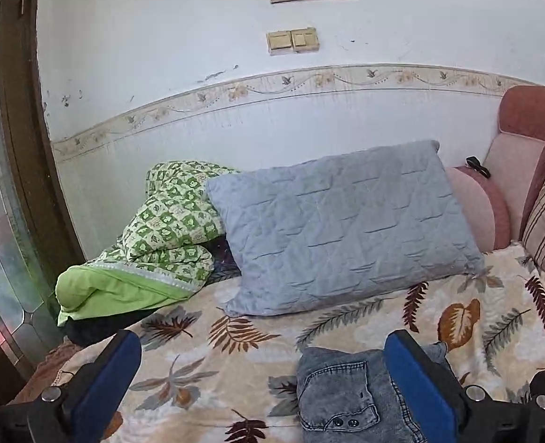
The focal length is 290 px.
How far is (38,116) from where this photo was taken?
2.776 ft

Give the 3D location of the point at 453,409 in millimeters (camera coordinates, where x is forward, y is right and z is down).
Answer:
(56, 52, 51)

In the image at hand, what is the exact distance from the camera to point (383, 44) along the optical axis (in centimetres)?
85.0

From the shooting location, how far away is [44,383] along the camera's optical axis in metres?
0.410

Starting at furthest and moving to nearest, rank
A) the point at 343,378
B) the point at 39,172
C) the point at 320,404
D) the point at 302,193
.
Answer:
the point at 39,172 → the point at 302,193 → the point at 343,378 → the point at 320,404

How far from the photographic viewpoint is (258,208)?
2.292ft

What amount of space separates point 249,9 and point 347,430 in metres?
1.188

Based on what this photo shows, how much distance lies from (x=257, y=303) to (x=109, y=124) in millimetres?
934

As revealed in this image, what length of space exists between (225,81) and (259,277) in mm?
702

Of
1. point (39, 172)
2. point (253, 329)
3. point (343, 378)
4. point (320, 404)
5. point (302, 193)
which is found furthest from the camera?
point (39, 172)

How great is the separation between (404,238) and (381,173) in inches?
6.95

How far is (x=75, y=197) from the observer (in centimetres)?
107.0

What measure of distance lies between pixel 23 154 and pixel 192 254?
2.758ft

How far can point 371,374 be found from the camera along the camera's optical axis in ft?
1.255

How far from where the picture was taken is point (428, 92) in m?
0.889

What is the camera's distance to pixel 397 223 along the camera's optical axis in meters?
0.646

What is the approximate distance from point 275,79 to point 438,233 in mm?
717

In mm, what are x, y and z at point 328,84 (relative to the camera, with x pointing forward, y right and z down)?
(918, 197, -482)

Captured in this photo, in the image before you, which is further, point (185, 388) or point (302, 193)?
point (302, 193)

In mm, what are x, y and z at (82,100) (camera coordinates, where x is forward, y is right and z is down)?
(959, -798, -539)

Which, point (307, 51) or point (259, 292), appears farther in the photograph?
point (307, 51)

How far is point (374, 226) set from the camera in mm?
652

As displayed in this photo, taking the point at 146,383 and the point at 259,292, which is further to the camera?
the point at 259,292
